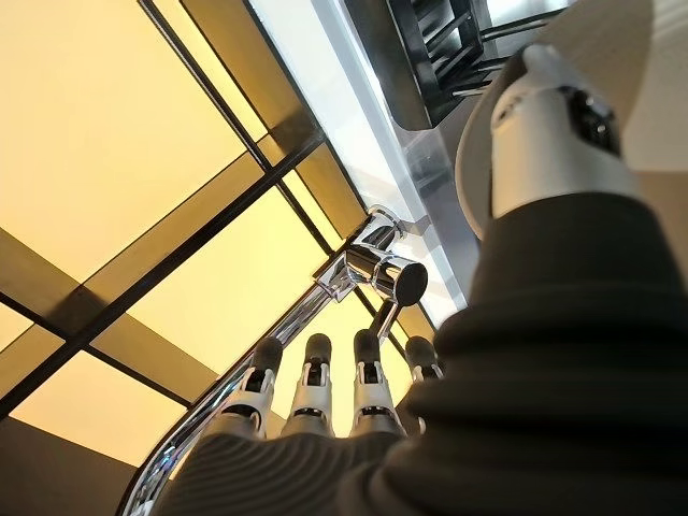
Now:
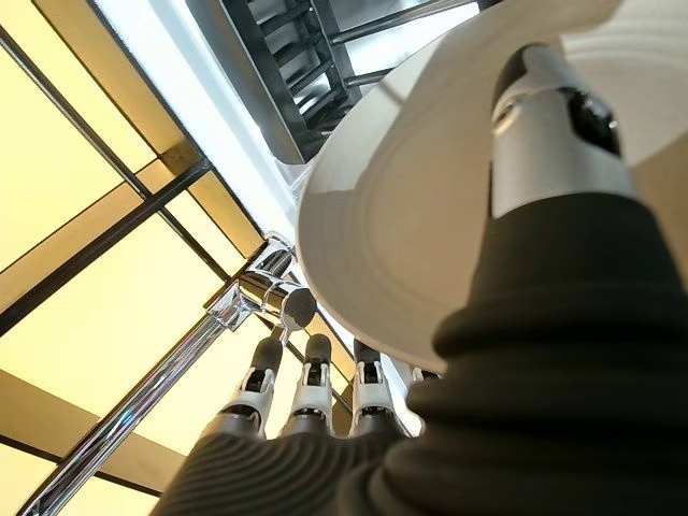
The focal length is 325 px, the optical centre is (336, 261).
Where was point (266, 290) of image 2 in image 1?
[375, 264]
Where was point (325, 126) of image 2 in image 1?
[457, 86]
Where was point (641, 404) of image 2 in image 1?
on the gripper
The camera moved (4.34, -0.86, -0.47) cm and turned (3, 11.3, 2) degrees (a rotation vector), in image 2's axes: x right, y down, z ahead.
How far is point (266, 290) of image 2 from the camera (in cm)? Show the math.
Match in image 1: (375, 264)
Lens distortion: small
Without the rotation = (375, 264) rotated by (-3, -11.3, -2) degrees = (311, 281)
Parallax in x = 311 − 266 = 45 px
Pixels from centre = 311 − 336 = -25 px
Depth = (focal length × move right − pixels from centre × move ahead) ÷ parallax = (325 × 4.34 − (-25) × (-0.47)) ÷ 45 = (1410.5 − 11.75) ÷ 45 = 1398.75 ÷ 45 = 31.1 cm
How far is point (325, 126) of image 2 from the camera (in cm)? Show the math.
Match in image 1: (457, 86)
Lens distortion: small
Without the rotation = (457, 86) rotated by (-3, -11.3, -2) degrees = (381, 112)
Parallax in x = 381 − 325 = 56 px
Pixels from centre = 381 − 336 = 45 px
Depth = (focal length × move right − pixels from centre × move ahead) ÷ parallax = (325 × 4.34 − 45 × (-0.47)) ÷ 56 = (1410.5 − (-21.15)) ÷ 56 = 1431.65 ÷ 56 = 25.6 cm
